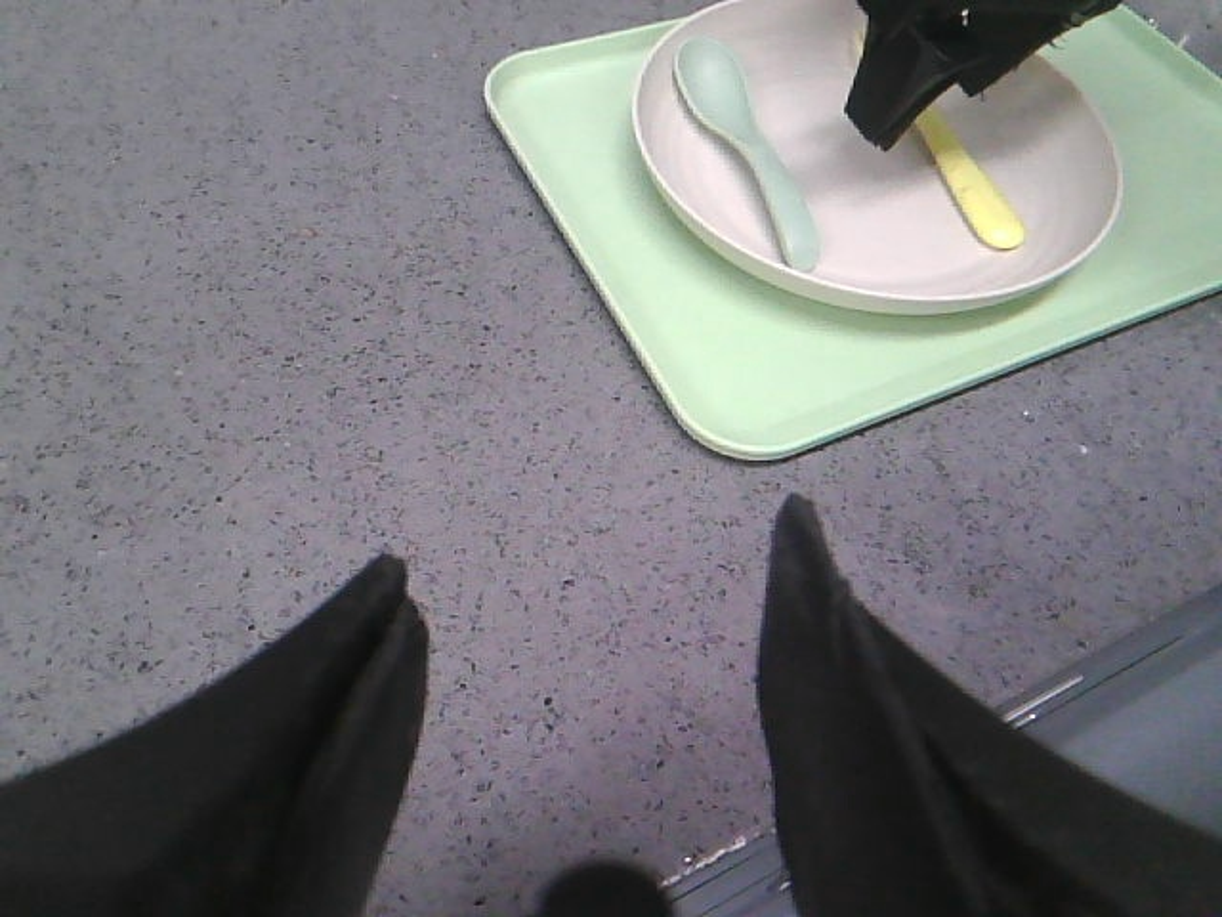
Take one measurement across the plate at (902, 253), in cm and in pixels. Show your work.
Physical span ≈ 21.7 cm
Edge pixels: (634, 92), (1107, 230)
Apparent span = √((1107 - 634)² + (230 - 92)²) = 493 px
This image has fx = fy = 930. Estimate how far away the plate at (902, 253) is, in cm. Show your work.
Depth = focal length × physical span / apparent span = 930 × 21.7 / 493 = 40.9 cm
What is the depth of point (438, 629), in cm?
30.9
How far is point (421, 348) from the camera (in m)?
0.379
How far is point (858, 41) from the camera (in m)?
0.505
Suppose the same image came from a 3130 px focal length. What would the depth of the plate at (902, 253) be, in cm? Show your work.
Depth = focal length × physical span / apparent span = 3130 × 21.7 / 493 = 137.8 cm
